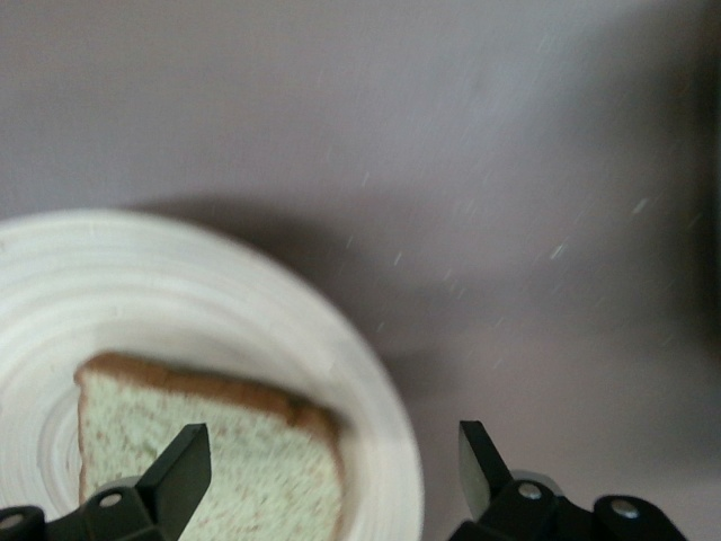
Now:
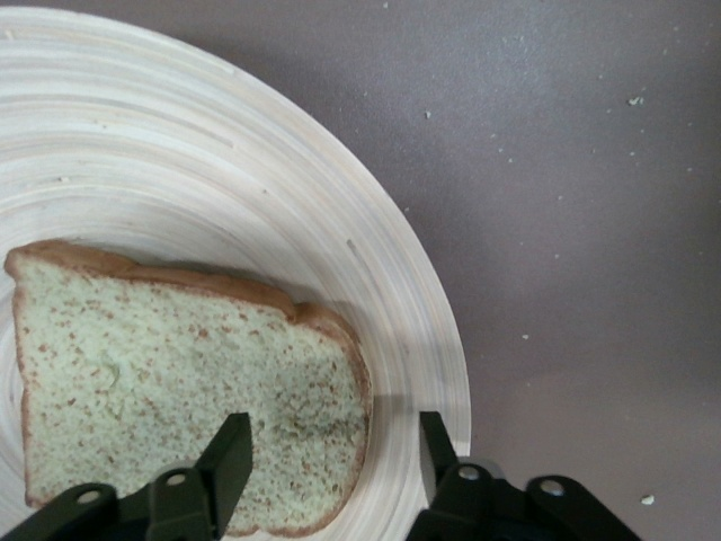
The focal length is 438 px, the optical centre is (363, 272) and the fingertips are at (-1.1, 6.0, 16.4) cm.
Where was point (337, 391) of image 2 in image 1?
[321, 476]
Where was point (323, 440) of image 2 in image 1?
[311, 511]
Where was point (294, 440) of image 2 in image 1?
[288, 510]
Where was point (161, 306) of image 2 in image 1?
[191, 410]
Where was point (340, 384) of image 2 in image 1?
[324, 472]
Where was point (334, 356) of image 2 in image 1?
[320, 451]
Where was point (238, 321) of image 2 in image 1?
[249, 423]
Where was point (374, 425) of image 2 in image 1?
[349, 500]
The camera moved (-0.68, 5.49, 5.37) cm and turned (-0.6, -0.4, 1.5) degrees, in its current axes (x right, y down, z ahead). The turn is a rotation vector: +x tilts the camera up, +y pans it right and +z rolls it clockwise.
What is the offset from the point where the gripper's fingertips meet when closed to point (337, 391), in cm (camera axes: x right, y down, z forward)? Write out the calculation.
Match in image 1: (321, 476)
Lens distortion: small
With the camera's turn undone = (321, 476) rotated by (0.6, 0.4, -1.5) degrees = (330, 471)
Parallax in y = 471 - 391 = 80 px
Pixels from centre = 471 - 272 = 199 px
Depth = (focal length · move down - pixels from centre · move ahead) / parallax = (438 · 5.49 - 199 · 5.37) / 80 = (2404.62 - 1068.63) / 80 = 1335.99 / 80 = 16.7 cm
Right of the camera = (x - centre x) · depth / focal length = (337 - 363) · 16.7 / 438 = -1.0 cm
Down from the camera = (y - centre y) · depth / focal length = (391 - 272) · 16.7 / 438 = 4.5 cm
From the fingertips = (right, down, depth) - fingertips = (-1.0, 4.5, 16.7) - (-1.1, 6.0, 16.4) = (0.1, -1.5, 0.3) cm
If I closed now, would that point be between the fingertips? maybe
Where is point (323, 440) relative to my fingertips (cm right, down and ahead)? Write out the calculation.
Match in image 1: (311, 511)
Lens distortion: small
With the camera's turn undone = (311, 511) rotated by (0.6, 0.4, -1.5) degrees = (321, 506)
Parallax in y = 506 - 440 = 66 px
Pixels from centre = 506 - 272 = 234 px
Depth = (focal length · move down - pixels from centre · move ahead) / parallax = (438 · 5.49 - 234 · 5.37) / 66 = (2404.62 - 1256.58) / 66 = 1148.04 / 66 = 17.4 cm
Right of the camera = (x - centre x) · depth / focal length = (323 - 363) · 17.4 / 438 = -1.6 cm
Down from the camera = (y - centre y) · depth / focal length = (440 - 272) · 17.4 / 438 = 6.7 cm
From the fingertips = (right, down, depth) - fingertips = (-1.6, 6.7, 17.4) - (-1.1, 6.0, 16.4) = (-0.5, 0.7, 1.0) cm
If I closed now, would that point be between the fingertips? maybe
